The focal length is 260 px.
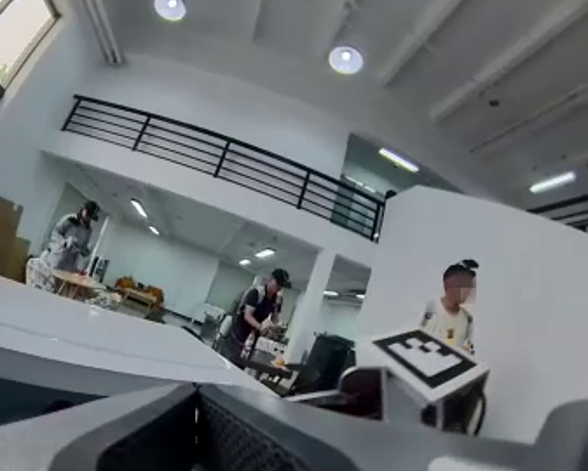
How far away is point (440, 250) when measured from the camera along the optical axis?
3.360m

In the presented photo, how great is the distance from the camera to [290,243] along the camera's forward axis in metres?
4.519

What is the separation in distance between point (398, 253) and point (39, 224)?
5779 millimetres

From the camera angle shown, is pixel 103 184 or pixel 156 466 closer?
pixel 156 466

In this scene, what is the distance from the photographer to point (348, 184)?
482.9 cm

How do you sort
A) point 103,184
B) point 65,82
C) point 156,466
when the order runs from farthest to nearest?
point 103,184
point 65,82
point 156,466

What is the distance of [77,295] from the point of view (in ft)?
6.137

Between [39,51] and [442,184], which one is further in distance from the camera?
[442,184]

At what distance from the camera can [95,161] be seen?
3.191 m

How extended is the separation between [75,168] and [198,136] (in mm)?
2269

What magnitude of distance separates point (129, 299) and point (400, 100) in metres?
6.648

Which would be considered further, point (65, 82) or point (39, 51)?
point (65, 82)

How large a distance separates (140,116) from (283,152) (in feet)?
7.866

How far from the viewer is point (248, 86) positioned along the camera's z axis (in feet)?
14.034

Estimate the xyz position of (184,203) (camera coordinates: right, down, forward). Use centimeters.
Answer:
(-171.6, -54.8, 395.2)

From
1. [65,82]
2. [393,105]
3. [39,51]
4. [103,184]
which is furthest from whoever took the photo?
[393,105]

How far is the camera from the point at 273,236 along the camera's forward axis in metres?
4.463

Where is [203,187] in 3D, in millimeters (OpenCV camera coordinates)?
(-1310, -740, 3752)

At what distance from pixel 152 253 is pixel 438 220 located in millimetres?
4898

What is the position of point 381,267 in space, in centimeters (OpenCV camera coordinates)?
(136.4, 48.1, 425.4)

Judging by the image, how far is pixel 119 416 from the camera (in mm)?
56

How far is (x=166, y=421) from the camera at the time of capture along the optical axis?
0.068 metres

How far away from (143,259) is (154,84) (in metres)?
3.337
